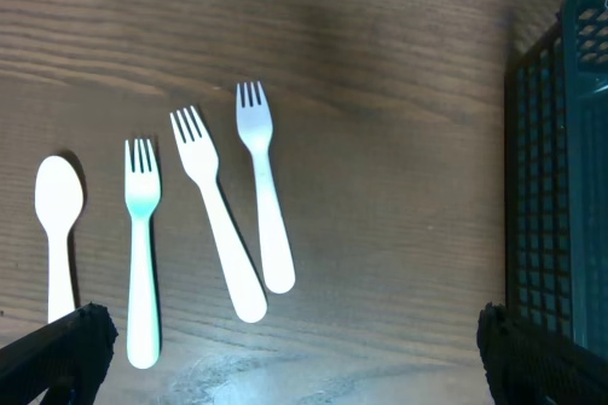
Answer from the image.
**fingertips to the white spoon seen at (59, 200), forward component along the gripper's pointing direction only?**
17.8 centimetres ahead.

**What's the horizontal offset of the white spoon seen at (59, 200) from the tool tip in this view?**
Best guess: 16.8 centimetres to the left.

